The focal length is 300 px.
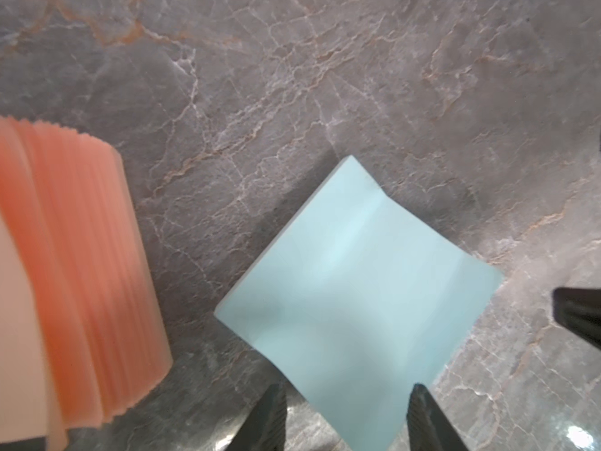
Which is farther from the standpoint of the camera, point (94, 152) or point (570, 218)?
point (570, 218)

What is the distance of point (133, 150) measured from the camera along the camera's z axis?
0.12m

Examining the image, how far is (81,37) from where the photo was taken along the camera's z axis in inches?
4.75

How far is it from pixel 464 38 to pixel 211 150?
0.13 meters

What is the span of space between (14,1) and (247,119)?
8.2cm

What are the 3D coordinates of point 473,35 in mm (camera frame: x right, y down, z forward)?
(88, -90, 143)

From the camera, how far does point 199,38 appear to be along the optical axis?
0.414 ft

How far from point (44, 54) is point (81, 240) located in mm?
73

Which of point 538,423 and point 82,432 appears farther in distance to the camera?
point 538,423

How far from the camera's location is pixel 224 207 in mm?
124

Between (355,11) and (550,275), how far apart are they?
0.522ft

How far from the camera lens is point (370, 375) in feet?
0.38

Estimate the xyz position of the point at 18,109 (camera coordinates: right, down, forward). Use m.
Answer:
(-0.094, -0.037, 0.117)

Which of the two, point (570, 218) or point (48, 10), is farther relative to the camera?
point (570, 218)

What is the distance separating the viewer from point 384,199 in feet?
0.42

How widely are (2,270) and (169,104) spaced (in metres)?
0.07

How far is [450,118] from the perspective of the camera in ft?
0.46

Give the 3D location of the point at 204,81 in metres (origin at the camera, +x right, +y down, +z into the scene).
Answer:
(-0.036, -0.053, 0.125)

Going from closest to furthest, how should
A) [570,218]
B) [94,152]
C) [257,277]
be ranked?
[94,152] → [257,277] → [570,218]

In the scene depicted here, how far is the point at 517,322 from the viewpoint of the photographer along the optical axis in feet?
0.46

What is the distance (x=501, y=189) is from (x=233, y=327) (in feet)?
0.46

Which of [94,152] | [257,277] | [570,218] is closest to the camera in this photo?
[94,152]

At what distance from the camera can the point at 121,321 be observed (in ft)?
0.31
